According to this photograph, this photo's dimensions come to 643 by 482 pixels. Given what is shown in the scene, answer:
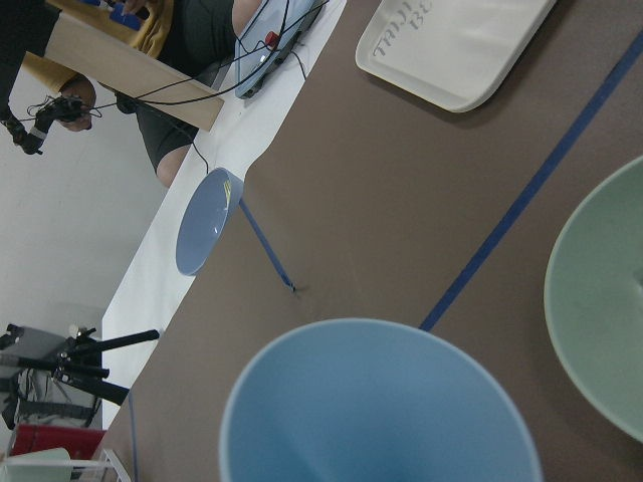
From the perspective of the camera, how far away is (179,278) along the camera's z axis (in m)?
1.053

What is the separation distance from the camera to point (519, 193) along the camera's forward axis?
0.323 metres

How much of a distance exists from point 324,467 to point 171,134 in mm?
1310

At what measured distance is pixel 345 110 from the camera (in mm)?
533

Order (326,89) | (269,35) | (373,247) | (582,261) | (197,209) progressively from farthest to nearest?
(269,35), (197,209), (326,89), (373,247), (582,261)

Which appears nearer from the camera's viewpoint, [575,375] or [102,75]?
[575,375]

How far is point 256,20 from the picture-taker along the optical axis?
3.529ft

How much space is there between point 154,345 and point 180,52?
90.0 centimetres

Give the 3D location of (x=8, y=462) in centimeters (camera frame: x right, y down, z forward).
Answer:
(-43.6, 30.4, 64.4)

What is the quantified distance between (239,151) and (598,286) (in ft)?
2.821

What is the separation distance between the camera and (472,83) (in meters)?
0.385

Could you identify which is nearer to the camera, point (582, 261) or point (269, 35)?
point (582, 261)

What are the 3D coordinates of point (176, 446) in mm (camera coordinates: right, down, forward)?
(-190, 265, 609)

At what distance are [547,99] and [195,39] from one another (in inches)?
49.82

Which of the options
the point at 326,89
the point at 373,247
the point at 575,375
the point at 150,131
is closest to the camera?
the point at 575,375

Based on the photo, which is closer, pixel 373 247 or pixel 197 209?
pixel 373 247

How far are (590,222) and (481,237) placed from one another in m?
0.107

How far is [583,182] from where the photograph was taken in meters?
0.291

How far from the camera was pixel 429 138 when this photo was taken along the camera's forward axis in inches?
16.12

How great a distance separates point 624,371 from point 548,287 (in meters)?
0.051

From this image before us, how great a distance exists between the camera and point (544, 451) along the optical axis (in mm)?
261

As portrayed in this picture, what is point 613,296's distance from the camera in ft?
0.784

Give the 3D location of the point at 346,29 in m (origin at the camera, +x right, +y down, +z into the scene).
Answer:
(0.030, -0.268, 0.584)
